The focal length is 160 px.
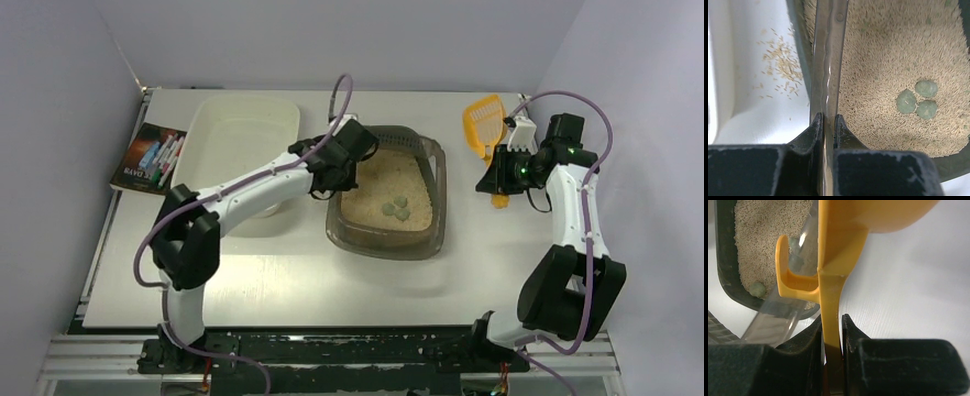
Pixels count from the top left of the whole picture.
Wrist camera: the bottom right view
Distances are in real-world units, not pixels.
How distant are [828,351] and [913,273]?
0.223 metres

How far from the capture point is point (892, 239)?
0.264 m

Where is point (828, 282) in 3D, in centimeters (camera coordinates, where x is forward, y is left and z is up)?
(8.1, 0.7, 0.8)

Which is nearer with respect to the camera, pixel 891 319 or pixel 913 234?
pixel 913 234

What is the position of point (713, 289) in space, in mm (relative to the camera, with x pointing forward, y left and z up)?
(445, 359, 22)

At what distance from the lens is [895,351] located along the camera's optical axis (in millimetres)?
34

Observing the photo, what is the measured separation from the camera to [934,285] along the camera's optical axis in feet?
0.837

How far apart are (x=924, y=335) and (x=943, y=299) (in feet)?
0.226

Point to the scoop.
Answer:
(839, 249)

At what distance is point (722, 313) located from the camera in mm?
451

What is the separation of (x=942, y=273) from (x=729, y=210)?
41.6 cm

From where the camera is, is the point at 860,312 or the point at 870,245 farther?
the point at 860,312

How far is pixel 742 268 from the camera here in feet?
1.176

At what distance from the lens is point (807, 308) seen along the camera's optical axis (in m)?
0.313

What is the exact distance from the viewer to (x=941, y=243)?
0.242 metres

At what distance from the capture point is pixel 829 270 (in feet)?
0.256

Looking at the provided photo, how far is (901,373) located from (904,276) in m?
0.260

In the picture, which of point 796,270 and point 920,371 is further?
point 796,270
